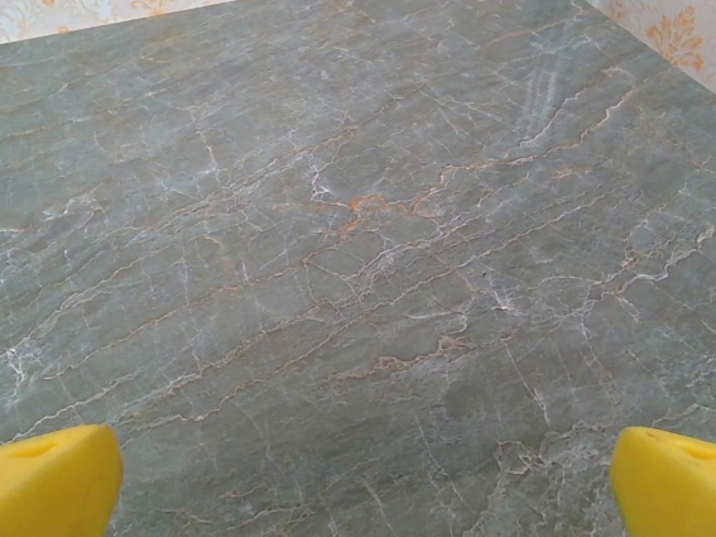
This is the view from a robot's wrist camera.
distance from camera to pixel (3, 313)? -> ~205mm
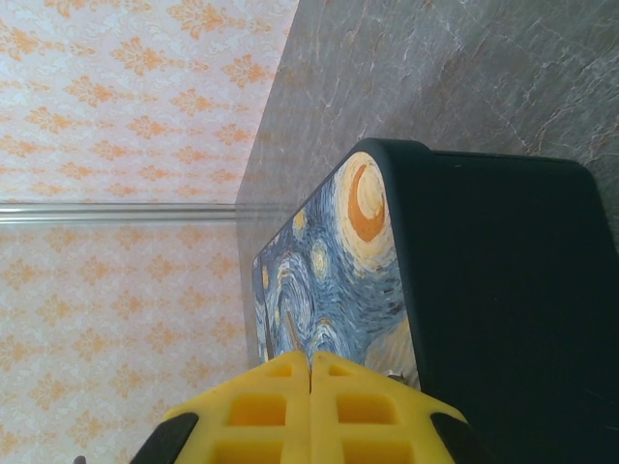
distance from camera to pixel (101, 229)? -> ~779mm
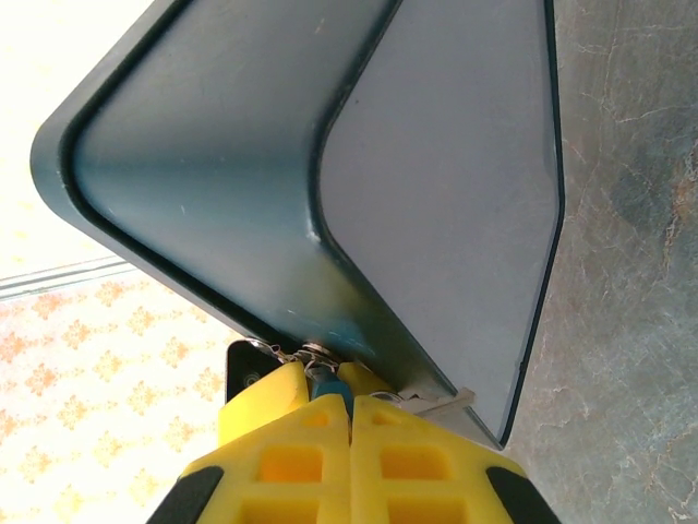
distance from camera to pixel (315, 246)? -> ~67mm
